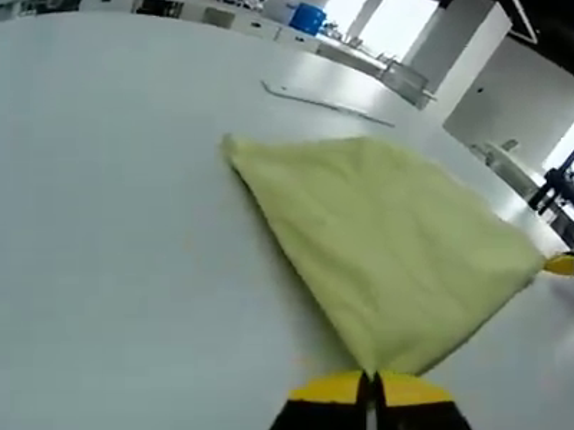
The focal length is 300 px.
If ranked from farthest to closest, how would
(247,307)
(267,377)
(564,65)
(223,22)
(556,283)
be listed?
(564,65), (223,22), (556,283), (247,307), (267,377)

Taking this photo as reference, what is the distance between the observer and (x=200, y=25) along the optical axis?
746 millimetres

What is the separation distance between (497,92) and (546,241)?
197.86 inches

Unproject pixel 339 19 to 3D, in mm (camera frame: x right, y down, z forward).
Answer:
(879, -4557, 5875)

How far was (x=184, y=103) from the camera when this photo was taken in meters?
0.285

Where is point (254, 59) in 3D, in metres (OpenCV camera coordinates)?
(-0.084, -0.317, 0.564)

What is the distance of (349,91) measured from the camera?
2.164ft

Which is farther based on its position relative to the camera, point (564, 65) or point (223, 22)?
point (564, 65)

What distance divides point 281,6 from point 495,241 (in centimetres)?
297.1

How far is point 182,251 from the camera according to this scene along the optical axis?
0.149 m

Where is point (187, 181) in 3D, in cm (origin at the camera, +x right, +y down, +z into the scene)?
(-6.7, -2.3, 19.3)

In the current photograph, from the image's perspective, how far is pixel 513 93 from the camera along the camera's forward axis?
3709mm

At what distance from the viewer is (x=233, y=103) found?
0.328m

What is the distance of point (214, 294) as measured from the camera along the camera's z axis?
0.446ft

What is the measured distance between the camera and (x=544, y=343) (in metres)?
0.186

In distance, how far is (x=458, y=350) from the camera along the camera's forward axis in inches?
6.03

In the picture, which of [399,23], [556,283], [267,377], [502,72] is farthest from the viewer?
[399,23]

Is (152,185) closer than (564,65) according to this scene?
Yes

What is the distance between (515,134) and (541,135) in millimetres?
459

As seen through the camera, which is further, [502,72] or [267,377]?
[502,72]

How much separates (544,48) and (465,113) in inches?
80.45

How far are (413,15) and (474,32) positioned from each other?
5.946ft

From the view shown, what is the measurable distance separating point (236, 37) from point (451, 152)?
64.7cm
